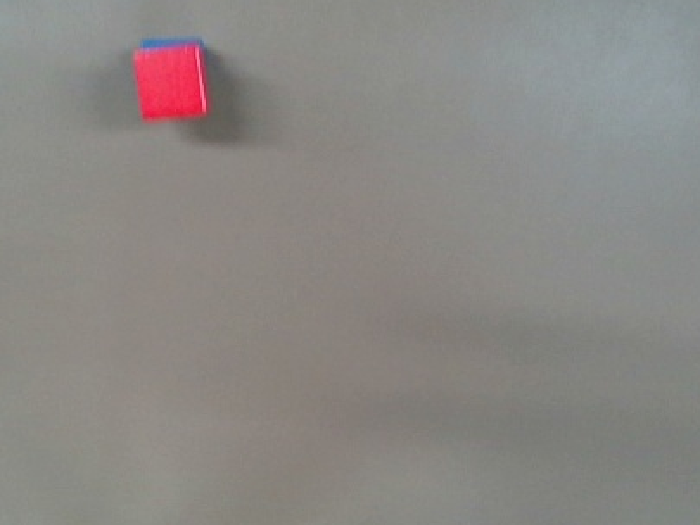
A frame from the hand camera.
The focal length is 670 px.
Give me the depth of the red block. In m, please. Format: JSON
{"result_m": 0.510}
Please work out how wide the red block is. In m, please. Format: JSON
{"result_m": 0.051}
